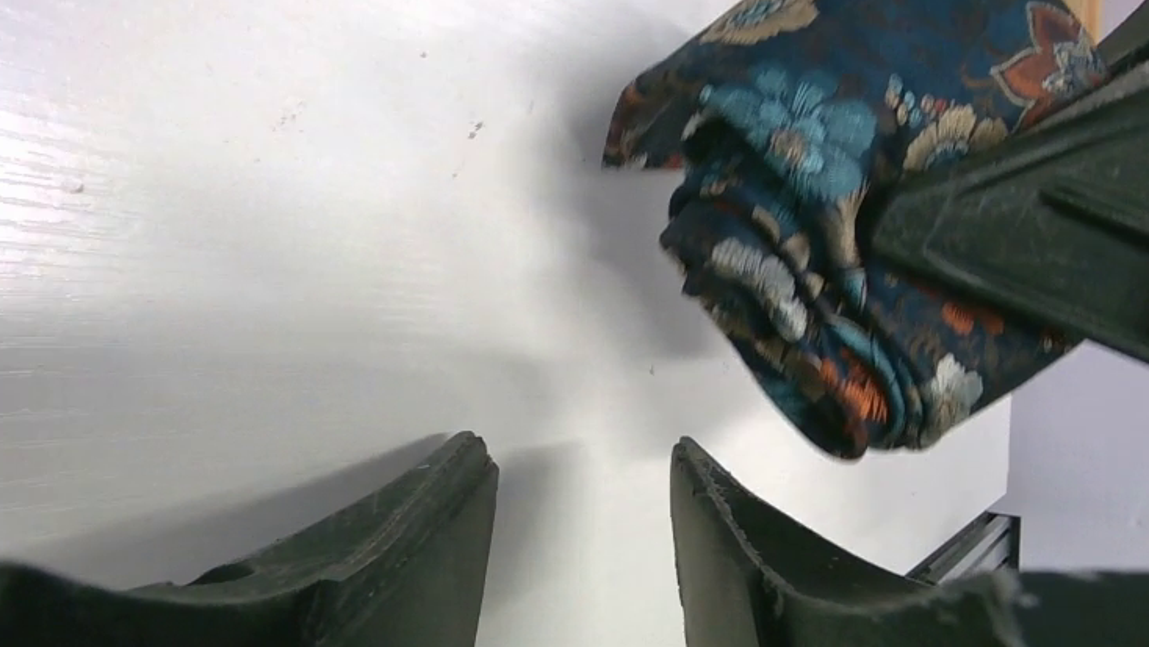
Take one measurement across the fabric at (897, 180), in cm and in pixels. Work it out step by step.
Physical size ≈ 9.6 cm
Endpoints: (710, 312), (1092, 44)
Size in pixels = √((1092 - 710)² + (312 - 44)²) = 467 px
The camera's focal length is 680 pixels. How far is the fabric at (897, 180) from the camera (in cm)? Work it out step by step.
Depth = focal length · physical size / size in pixels = 680 · 9.6 / 467 = 14.0 cm
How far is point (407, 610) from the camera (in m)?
0.086
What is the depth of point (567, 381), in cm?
18.4
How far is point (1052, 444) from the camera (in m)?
0.665
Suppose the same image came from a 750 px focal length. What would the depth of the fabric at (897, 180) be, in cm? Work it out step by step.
Depth = focal length · physical size / size in pixels = 750 · 9.6 / 467 = 15.4 cm
